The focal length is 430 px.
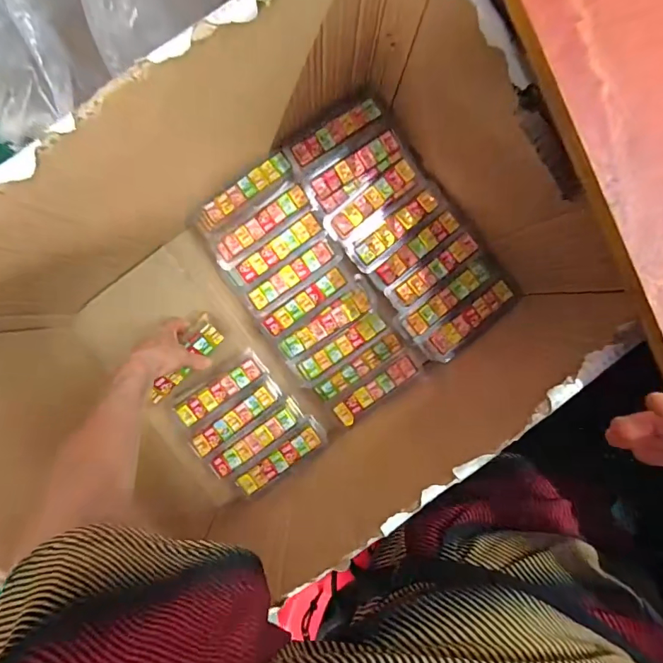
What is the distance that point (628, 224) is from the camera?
24.8cm

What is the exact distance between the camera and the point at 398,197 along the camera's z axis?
0.568m

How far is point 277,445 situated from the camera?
0.565 meters

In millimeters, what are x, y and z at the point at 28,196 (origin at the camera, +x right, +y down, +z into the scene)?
(-228, -102, 326)

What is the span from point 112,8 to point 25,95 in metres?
0.155

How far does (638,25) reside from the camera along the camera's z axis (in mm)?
242

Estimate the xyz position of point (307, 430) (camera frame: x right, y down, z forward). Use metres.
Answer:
(-0.032, 0.130, 0.568)

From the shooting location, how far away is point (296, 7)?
0.328 metres

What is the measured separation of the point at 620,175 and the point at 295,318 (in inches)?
15.46

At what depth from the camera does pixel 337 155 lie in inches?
21.49

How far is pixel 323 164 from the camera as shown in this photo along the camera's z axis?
54.7 cm

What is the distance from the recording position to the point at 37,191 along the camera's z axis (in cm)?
32.4

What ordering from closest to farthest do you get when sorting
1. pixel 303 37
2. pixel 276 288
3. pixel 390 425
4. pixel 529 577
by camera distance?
pixel 529 577, pixel 303 37, pixel 390 425, pixel 276 288

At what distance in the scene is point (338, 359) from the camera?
0.564 metres

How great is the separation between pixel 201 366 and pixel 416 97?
39.7 cm

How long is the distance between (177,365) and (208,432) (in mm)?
122

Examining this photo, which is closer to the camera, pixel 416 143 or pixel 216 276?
pixel 416 143

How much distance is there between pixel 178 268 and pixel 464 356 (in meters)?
0.406

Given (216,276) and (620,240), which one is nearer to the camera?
(620,240)

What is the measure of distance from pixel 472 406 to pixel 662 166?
0.273 metres

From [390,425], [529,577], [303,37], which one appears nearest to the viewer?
[529,577]

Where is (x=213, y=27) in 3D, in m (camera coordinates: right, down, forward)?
(-0.081, -0.208, 0.296)

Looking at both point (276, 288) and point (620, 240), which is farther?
point (276, 288)
